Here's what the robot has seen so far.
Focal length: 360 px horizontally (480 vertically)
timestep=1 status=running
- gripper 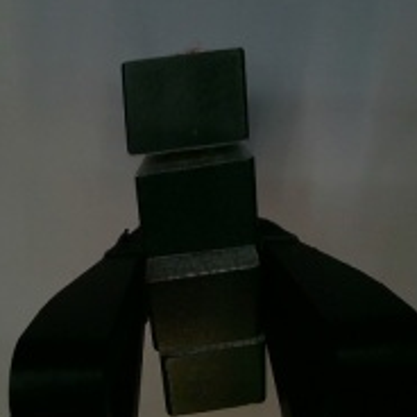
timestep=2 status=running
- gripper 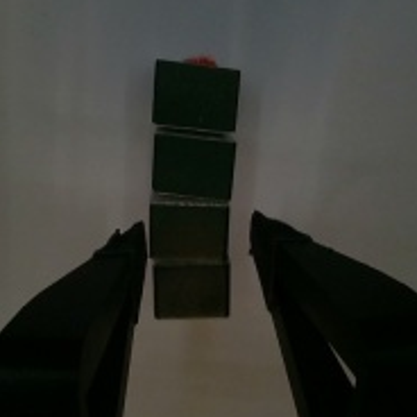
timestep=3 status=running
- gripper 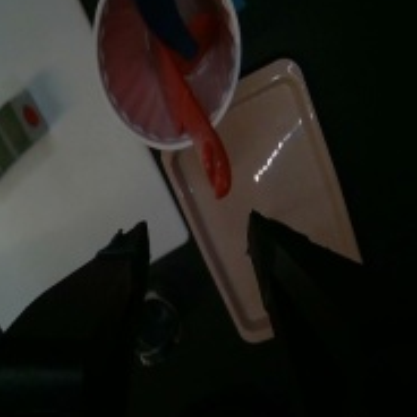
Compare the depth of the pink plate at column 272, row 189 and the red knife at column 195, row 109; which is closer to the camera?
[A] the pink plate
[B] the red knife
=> B
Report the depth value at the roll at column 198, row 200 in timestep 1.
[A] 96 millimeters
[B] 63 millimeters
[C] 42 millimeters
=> A
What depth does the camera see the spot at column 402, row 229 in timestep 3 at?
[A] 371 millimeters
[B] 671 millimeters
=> A
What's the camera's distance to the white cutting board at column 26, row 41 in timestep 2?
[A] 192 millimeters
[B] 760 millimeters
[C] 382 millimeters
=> A
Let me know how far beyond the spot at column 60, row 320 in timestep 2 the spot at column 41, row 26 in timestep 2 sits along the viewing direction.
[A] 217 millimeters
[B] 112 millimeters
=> B
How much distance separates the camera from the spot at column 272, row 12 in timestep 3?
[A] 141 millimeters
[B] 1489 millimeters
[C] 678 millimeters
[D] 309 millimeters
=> D
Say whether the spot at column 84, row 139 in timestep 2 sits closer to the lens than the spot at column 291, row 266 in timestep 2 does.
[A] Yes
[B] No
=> B
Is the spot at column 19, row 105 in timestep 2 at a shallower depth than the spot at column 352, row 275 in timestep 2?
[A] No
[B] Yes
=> A
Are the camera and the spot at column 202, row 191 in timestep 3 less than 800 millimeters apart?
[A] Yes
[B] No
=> A
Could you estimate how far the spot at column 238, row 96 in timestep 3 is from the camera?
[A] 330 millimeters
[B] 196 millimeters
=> A
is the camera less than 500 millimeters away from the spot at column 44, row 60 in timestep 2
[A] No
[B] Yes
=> B
